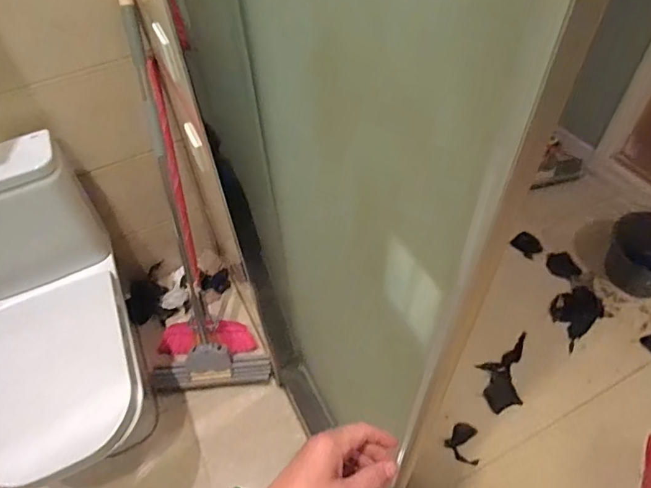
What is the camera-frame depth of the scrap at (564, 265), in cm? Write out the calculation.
Opposite edges: (546, 267), (580, 267)
Actual size across the view ≈ 12.2 cm
Size in the image = 580 − 546 = 34 px
Focal length ≈ 460 px
Depth = focal length × actual size / size in the image = 460 × 12.2 / 34 = 165.1 cm
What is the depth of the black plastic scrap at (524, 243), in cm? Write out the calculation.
Opposite edges: (516, 235), (540, 253)
Actual size across the view ≈ 11.3 cm
Size in the image = √((540 − 516)² + (253 − 235)²) = 30 px
Depth = focal length × actual size / size in the image = 460 × 11.3 / 30 = 173.3 cm
